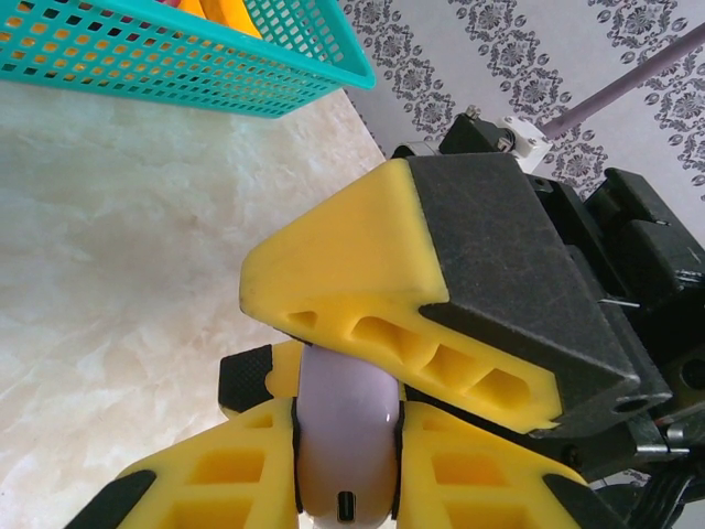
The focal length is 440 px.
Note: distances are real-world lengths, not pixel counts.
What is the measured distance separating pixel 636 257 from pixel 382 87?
0.652 m

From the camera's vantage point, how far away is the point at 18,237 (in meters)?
0.222

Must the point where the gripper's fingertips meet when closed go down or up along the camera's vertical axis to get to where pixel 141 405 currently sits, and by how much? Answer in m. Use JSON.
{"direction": "down", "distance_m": 0.039}

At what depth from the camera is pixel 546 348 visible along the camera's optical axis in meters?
0.067

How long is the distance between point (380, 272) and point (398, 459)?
36mm

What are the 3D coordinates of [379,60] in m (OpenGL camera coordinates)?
(0.054, 0.324, -0.673)

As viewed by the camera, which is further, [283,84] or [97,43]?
[283,84]

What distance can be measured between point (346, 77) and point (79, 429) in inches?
12.51

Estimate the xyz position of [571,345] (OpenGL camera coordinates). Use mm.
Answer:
(35, -12, -67)

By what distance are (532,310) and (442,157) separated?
0.038 metres

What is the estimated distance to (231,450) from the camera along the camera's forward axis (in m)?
0.072

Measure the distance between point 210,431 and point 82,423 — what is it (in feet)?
0.565

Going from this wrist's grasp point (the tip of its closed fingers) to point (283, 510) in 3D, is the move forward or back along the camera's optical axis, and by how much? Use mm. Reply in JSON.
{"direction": "back", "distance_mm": 31}

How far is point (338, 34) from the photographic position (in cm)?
42.5

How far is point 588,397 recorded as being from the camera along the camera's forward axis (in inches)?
2.82

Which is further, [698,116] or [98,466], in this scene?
[698,116]

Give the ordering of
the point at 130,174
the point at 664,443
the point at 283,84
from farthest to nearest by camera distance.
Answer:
the point at 283,84
the point at 130,174
the point at 664,443

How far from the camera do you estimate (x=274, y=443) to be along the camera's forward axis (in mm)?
74

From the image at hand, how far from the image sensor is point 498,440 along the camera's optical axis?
0.077 m

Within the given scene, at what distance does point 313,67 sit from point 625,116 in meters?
0.451

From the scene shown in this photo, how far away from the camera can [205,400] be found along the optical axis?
10.26 inches

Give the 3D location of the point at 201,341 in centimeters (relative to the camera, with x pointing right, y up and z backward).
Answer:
(-9.2, -4.6, -27.6)

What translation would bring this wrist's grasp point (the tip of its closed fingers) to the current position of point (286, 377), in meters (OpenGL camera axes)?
(-0.018, 0.003, -0.031)

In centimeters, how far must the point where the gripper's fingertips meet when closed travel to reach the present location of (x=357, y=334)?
2.7

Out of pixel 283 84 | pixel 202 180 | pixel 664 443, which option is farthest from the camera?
pixel 283 84

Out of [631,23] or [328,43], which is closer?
[328,43]

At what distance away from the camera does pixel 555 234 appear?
0.084 metres
